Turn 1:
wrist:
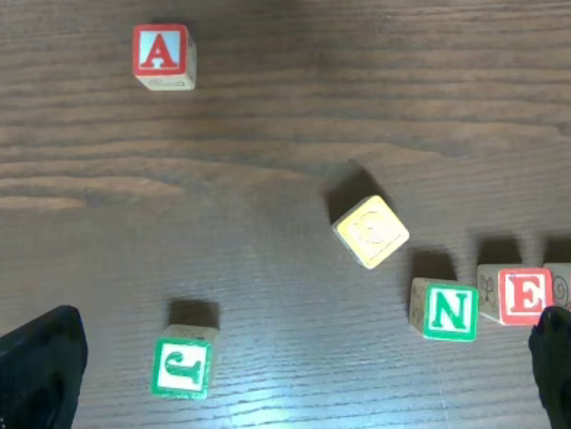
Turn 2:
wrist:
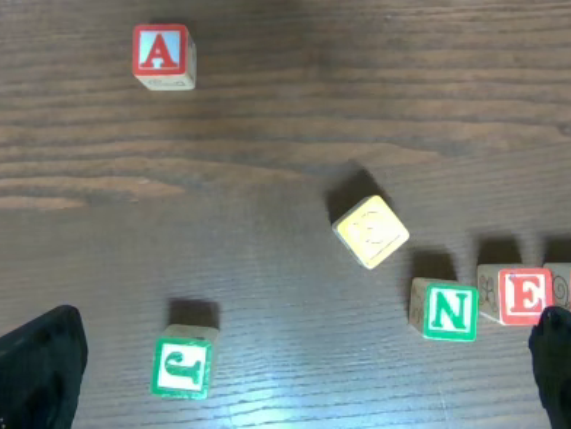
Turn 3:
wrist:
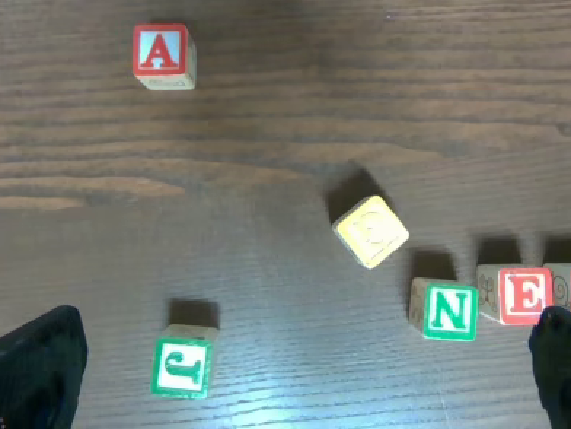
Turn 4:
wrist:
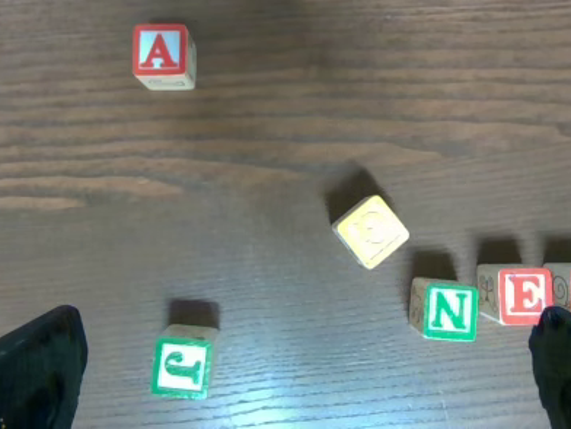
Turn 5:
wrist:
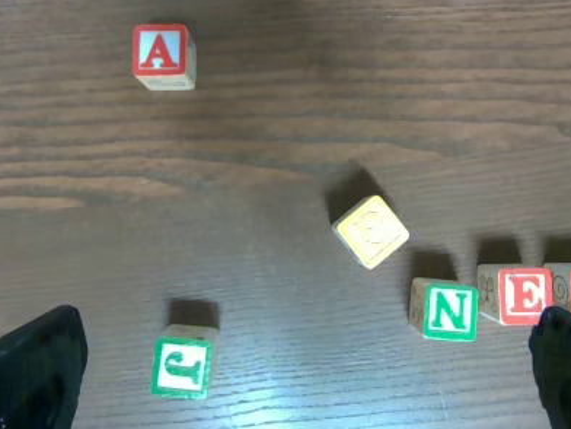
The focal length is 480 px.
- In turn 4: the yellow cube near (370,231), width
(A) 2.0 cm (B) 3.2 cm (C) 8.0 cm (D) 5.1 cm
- (B) 3.2 cm
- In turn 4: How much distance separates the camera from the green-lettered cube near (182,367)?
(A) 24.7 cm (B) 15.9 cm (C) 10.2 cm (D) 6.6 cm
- (A) 24.7 cm
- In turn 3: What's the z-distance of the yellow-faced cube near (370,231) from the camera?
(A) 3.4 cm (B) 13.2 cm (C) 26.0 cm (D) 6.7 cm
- (C) 26.0 cm
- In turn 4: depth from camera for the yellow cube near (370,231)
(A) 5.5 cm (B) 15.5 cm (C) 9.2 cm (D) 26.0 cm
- (D) 26.0 cm
